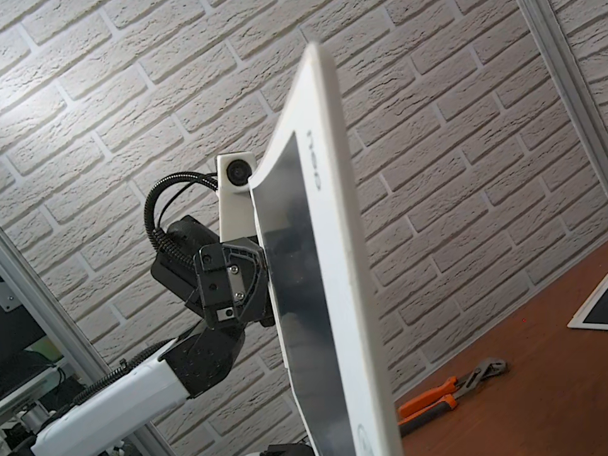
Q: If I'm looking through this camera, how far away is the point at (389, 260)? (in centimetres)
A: About 81.2 centimetres.
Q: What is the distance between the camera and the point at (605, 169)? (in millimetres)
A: About 780 millimetres.
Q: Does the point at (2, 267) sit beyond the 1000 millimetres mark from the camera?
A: Nope.
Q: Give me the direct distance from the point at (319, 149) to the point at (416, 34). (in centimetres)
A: About 79.9 centimetres.
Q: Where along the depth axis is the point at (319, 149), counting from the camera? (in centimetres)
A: About 8.2 centimetres.
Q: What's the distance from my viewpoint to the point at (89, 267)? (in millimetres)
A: About 813 millimetres.
